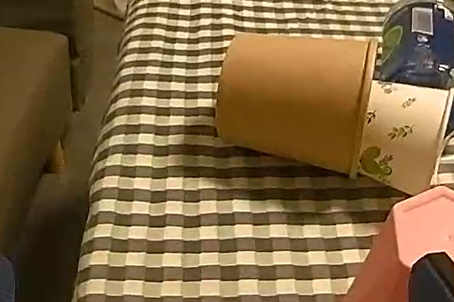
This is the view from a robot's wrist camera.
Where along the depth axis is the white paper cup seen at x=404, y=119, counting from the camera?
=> 28.2 cm
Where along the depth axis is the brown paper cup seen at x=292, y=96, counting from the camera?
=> 29.0 cm
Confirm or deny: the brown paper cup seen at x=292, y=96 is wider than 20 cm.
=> no
